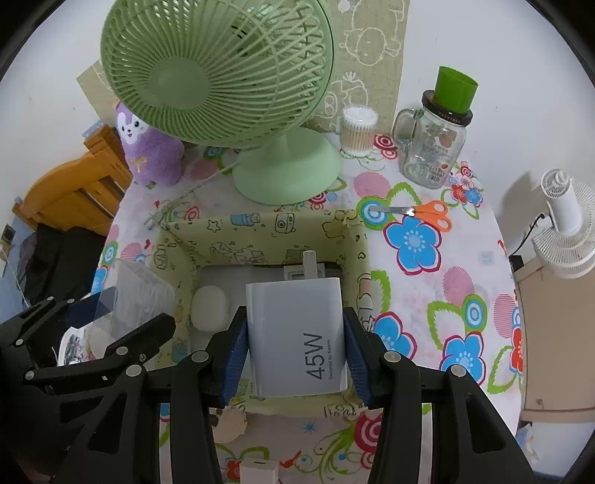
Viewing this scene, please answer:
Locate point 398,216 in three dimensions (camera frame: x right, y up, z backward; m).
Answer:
(0.140, 0.052, -0.287)

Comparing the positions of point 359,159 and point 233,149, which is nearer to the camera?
point 359,159

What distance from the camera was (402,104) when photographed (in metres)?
0.31

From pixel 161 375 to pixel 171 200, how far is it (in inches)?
14.00

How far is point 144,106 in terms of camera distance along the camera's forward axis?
0.445ft

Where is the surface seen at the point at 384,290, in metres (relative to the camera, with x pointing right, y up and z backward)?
(0.102, -0.041, -0.248)

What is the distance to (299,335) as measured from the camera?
3.87 inches

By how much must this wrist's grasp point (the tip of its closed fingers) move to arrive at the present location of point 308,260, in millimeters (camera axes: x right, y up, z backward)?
(6, 33, -1)

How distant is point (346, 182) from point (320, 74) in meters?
0.20

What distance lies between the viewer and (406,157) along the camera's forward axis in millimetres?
288

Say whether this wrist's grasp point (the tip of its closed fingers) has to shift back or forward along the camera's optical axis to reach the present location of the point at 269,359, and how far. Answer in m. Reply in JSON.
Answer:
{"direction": "back", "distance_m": 0.032}

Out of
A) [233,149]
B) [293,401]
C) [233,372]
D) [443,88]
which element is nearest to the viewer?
[233,372]

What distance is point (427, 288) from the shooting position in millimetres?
242

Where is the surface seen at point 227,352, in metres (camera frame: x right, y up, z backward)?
(-0.026, -0.037, -0.080)

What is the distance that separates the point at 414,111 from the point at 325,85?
0.18 m

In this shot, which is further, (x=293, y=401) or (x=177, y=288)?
(x=177, y=288)

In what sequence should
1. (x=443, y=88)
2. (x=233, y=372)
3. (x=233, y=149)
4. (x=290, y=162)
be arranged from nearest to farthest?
(x=233, y=372) < (x=443, y=88) < (x=290, y=162) < (x=233, y=149)

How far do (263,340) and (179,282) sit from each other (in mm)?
163

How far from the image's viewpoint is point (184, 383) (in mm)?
60

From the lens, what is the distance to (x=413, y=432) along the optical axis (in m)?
0.04

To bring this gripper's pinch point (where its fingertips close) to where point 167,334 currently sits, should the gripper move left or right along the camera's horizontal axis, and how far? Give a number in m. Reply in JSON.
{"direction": "left", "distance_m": 0.082}

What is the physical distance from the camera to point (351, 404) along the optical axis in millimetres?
124

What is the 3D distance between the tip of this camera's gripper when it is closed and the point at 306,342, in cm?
3.2

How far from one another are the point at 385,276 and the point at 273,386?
20.2 cm

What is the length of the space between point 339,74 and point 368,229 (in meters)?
0.26

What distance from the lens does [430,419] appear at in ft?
0.57

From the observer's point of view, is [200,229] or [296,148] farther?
[296,148]
